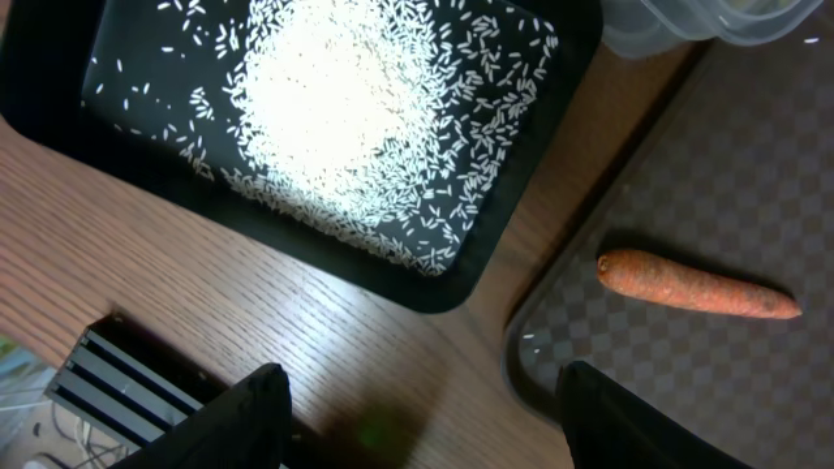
1. After flipping this image so top swaps with bottom, is the black tray at x=54, y=26 on the right or left?
Left.
2. Is the orange carrot inside a full-height crop that spans from the image's left edge to the gripper?
No.
